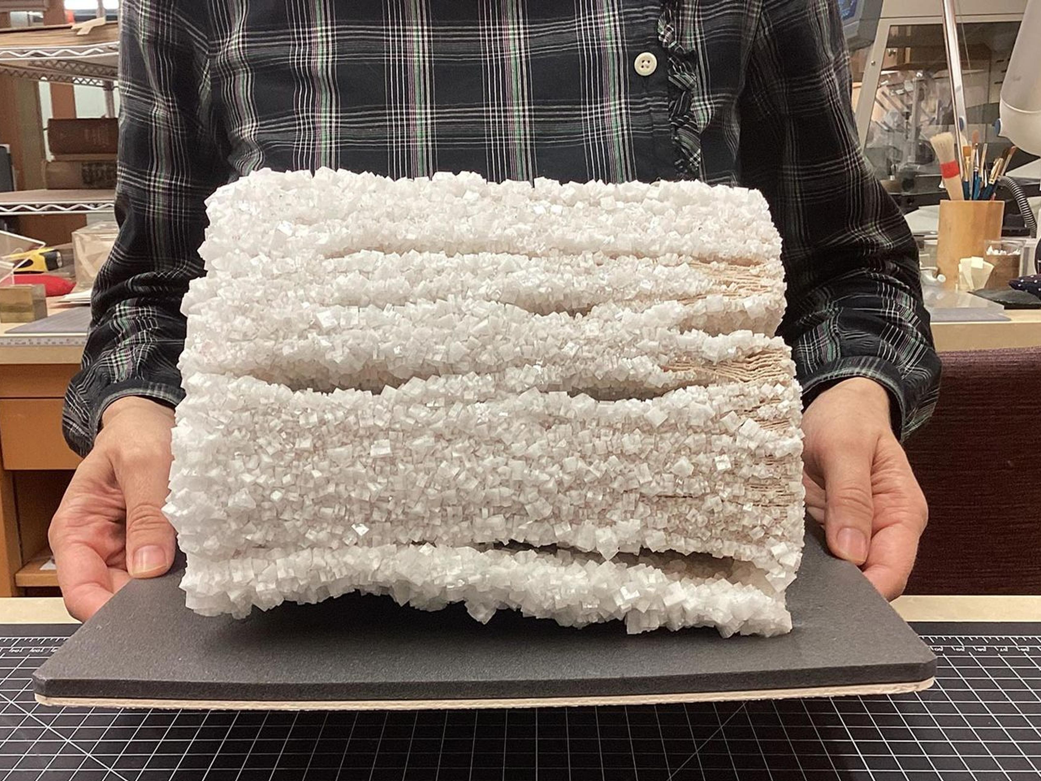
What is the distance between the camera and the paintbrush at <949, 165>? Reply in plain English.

Along the camera's viewing axis, the paintbrush at <949, 165> is 1.876 metres out.

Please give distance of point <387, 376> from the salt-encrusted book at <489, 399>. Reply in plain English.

Going straight from point <387, 376> to the salt-encrusted book at <489, 399> covers 0.046 metres.

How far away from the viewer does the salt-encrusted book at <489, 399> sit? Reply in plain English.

Along the camera's viewing axis, the salt-encrusted book at <489, 399> is 0.618 metres out.

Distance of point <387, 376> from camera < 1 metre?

yes

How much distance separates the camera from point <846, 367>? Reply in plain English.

The distance from the camera to point <846, 367> is 0.842 metres.

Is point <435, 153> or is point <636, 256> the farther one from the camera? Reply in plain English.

Between point <435, 153> and point <636, 256>, the object deeper in the scene is point <435, 153>.

